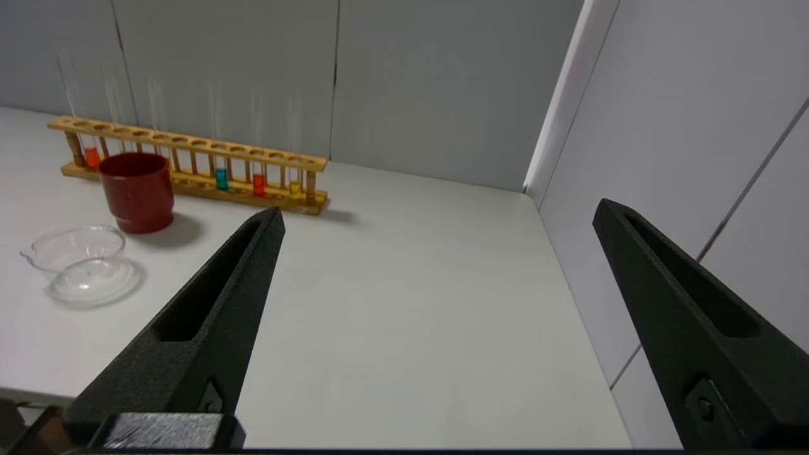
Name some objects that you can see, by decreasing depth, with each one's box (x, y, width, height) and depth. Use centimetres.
1. glass test tube: [148, 70, 48, 99]; 81.8 cm
2. glass test tube: [102, 62, 25, 92]; 77.6 cm
3. glass test tube: [287, 167, 16, 32]; 77.2 cm
4. wooden test tube rack: [47, 116, 280, 99]; 66.3 cm
5. glass test tube: [252, 162, 13, 35]; 64.8 cm
6. glass test tube: [79, 135, 21, 36]; 64.6 cm
7. glass test tube: [215, 155, 13, 36]; 64.3 cm
8. dark red cup: [98, 153, 76, 81]; 51.6 cm
9. clear glass bowl: [20, 225, 120, 81]; 49.0 cm

